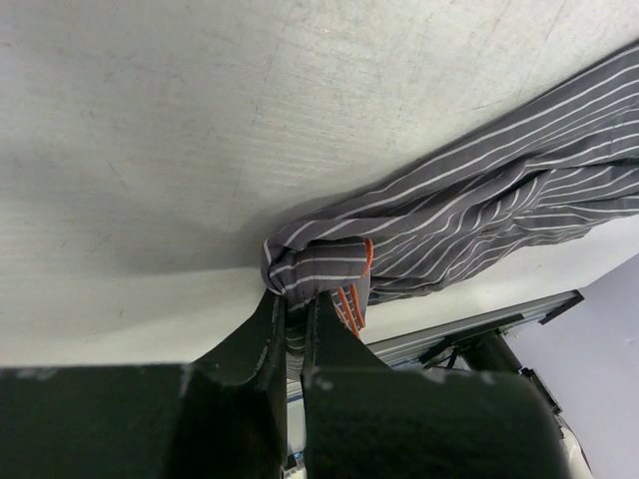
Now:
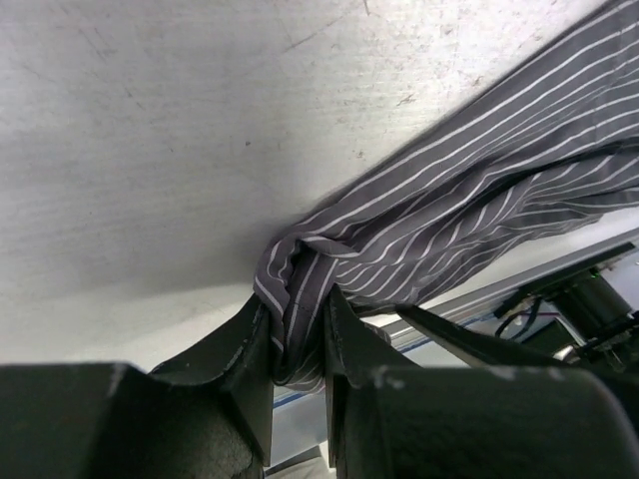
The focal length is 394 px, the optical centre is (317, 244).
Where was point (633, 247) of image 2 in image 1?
[522, 319]
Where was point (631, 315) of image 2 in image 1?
[520, 371]
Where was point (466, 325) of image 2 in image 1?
[397, 366]
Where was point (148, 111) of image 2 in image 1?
[398, 121]
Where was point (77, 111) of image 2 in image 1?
[372, 108]
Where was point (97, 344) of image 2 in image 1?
[207, 299]
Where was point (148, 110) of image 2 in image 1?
[398, 120]
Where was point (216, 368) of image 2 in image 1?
on the gripper
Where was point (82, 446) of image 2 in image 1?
on the gripper
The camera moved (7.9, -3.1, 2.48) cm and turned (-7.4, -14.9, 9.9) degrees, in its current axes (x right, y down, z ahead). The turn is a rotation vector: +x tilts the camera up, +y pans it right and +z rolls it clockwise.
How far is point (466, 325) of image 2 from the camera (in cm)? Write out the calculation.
Match in image 1: (397, 366)
Lens distortion: small
Without the rotation = (397, 366) rotated by (7.4, 14.9, -9.9) degrees = (525, 296)
Parallax in x = 525 - 466 = 59 px
Pixels from centre = 525 - 317 = 208 px
Depth = (focal length * move right - pixels from centre * move ahead) / parallax = (394 * 7.9 - 208 * 2.48) / 59 = (3112.6 - 515.84) / 59 = 2596.76 / 59 = 44.0 cm
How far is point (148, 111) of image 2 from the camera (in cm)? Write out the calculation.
Match in image 1: (398, 121)
Lens distortion: small
Without the rotation = (398, 121) rotated by (7.4, 14.9, -9.9) degrees = (490, 24)
Parallax in x = 490 - 148 = 342 px
Pixels from centre = 490 - 317 = 173 px
Depth = (focal length * move right - pixels from centre * move ahead) / parallax = (394 * 7.9 - 173 * 2.48) / 342 = (3112.6 - 429.04) / 342 = 2683.56 / 342 = 7.8 cm
